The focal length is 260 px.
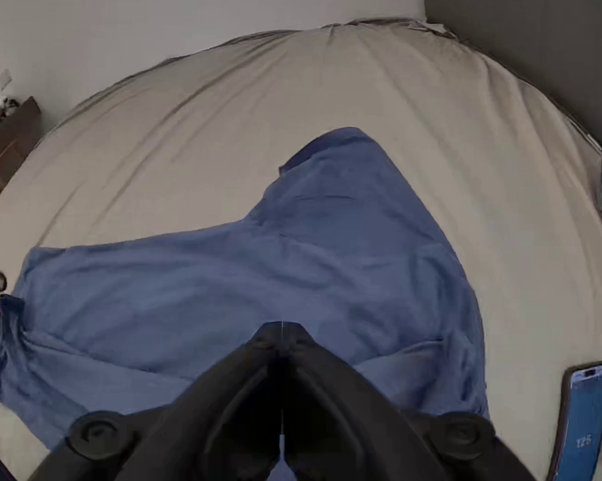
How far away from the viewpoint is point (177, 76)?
0.75 meters

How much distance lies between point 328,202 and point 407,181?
103mm

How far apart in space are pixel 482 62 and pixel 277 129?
25.38 inches

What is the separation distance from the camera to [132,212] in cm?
34.6

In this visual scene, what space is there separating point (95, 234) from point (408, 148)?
1.608 feet

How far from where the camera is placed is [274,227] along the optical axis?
11.30 inches

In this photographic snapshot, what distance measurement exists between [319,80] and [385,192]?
37.1 cm

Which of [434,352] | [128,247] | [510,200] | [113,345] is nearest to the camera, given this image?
[434,352]

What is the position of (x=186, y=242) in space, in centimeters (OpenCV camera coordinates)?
(-13.5, 0.4, 29.1)

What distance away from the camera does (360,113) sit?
0.40 meters

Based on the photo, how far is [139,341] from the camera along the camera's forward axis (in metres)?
0.23

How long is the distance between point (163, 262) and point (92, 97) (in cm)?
143.5

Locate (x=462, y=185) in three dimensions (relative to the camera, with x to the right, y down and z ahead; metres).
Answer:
(0.200, -0.064, 0.283)

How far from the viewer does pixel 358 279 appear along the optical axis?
0.784 ft

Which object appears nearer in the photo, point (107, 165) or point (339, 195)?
point (339, 195)

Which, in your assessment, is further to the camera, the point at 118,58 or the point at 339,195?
the point at 118,58

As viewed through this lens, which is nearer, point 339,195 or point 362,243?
point 362,243

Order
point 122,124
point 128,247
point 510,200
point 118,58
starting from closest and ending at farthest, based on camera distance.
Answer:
1. point 510,200
2. point 128,247
3. point 122,124
4. point 118,58

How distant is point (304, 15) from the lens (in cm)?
85.8

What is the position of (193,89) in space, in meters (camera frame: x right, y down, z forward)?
(-0.298, -0.423, 0.615)

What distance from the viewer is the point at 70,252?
30.7 cm

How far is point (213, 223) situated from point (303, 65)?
1.723ft

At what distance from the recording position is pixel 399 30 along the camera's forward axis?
0.75m
